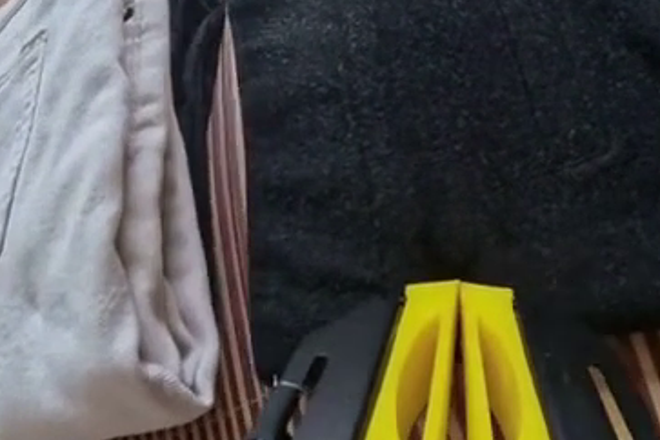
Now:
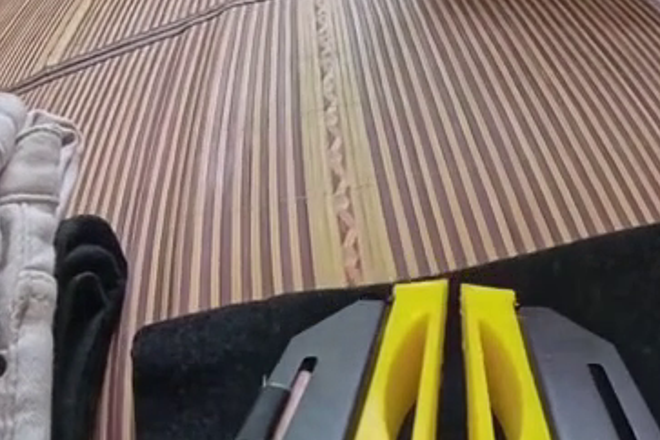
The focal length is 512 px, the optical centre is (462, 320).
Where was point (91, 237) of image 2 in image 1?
out of view
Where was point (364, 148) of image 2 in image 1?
out of view
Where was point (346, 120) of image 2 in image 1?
out of view
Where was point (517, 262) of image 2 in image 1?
out of view
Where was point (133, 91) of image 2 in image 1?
out of view
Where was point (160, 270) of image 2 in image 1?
out of view
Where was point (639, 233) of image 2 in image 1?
out of view
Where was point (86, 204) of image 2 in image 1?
out of view
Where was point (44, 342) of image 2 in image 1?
out of view
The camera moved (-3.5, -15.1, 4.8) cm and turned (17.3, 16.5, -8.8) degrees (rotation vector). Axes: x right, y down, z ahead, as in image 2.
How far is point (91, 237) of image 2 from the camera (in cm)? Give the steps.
In image 1: out of view, so can't triangulate
Depth by eye ≈ 24.8 cm
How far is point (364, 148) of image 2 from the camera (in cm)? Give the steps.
In image 1: out of view, so can't triangulate
Depth by eye ≈ 33.7 cm
